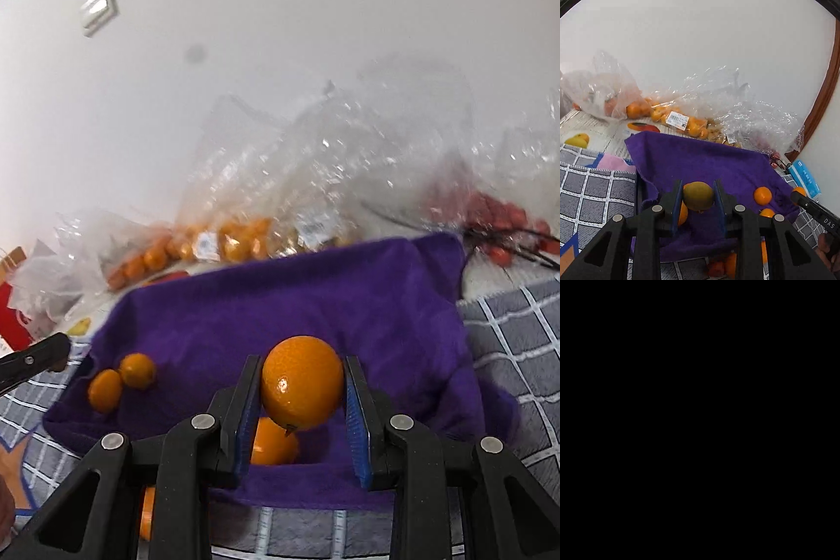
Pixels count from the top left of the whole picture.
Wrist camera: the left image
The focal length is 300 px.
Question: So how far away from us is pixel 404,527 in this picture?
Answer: approx. 4.0 cm

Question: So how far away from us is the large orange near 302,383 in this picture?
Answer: approx. 9.6 cm

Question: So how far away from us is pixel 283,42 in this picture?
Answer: approx. 31.8 cm

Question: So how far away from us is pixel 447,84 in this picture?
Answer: approx. 17.0 cm

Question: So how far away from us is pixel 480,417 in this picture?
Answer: approx. 10.9 cm

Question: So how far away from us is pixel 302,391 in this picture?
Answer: approx. 9.5 cm

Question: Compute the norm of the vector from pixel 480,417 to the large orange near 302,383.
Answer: approx. 9.3 cm

